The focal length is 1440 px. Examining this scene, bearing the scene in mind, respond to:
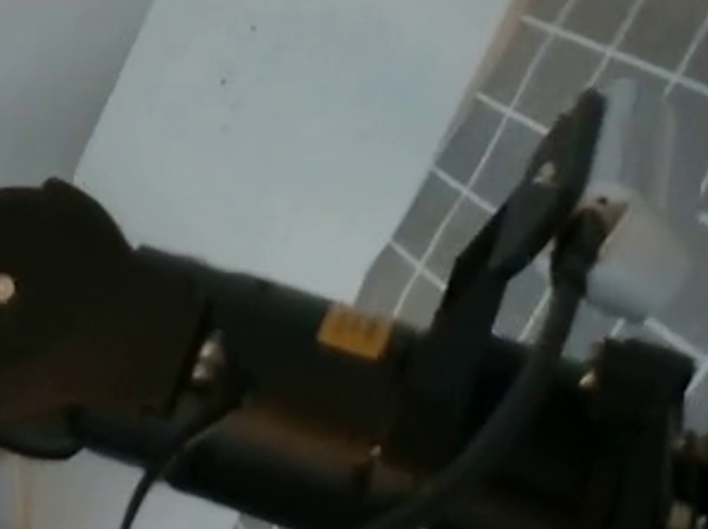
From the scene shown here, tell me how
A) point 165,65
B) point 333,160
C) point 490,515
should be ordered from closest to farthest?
point 490,515, point 333,160, point 165,65

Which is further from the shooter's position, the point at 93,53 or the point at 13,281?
the point at 93,53

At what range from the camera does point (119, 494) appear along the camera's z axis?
0.80 meters

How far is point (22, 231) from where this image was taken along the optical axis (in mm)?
333

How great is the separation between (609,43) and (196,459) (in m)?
0.29

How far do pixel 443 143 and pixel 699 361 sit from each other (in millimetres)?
215

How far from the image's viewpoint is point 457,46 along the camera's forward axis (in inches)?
25.74

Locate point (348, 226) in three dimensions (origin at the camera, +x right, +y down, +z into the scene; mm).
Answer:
(-3, -18, 681)

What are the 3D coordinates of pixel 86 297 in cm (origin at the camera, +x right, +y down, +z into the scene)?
(-6.1, 0.8, 32.7)

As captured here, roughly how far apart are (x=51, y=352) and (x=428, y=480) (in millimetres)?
90

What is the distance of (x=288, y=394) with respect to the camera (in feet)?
1.04

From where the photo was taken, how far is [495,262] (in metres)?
0.30

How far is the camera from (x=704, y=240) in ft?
1.52

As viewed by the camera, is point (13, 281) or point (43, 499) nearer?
point (13, 281)

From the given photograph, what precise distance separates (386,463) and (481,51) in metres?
0.35

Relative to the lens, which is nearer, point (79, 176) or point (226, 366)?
point (226, 366)

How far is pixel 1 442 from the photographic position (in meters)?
0.33

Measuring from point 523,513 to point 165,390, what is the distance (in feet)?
0.27

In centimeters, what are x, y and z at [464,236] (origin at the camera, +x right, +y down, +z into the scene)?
(4.5, -1.2, 58.8)

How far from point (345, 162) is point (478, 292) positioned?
0.41m

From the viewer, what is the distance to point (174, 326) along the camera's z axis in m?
0.32

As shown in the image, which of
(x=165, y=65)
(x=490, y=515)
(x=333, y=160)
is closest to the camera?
(x=490, y=515)

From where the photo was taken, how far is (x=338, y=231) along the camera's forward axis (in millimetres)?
689
